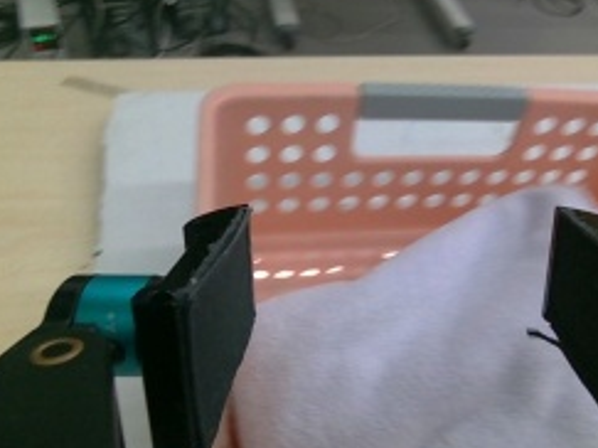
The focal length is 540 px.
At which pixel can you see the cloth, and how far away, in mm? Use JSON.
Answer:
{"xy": [407, 397], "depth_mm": 220}

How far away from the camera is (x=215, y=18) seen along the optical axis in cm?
158.8

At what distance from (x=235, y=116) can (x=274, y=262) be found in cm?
7.8

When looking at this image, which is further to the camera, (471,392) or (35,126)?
(35,126)

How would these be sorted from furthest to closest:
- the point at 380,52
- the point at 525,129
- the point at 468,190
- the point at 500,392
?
the point at 380,52
the point at 468,190
the point at 525,129
the point at 500,392

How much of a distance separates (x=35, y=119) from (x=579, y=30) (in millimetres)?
2053

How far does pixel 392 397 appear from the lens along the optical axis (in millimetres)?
219

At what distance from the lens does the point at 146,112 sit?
1.156 feet

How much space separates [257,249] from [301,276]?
26 millimetres

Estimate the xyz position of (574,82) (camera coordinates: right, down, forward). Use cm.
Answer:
(23.3, -12.0, 42.9)

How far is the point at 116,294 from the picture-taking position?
3.14 inches

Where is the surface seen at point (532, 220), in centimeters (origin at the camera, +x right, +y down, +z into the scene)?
(12.1, -0.2, 26.6)

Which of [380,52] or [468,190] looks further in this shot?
[380,52]

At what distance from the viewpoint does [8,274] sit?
28.3 centimetres

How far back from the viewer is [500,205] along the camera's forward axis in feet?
0.88

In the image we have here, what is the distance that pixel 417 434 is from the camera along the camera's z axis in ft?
0.69

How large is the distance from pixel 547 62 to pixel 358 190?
296mm

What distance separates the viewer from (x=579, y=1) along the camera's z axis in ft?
6.75
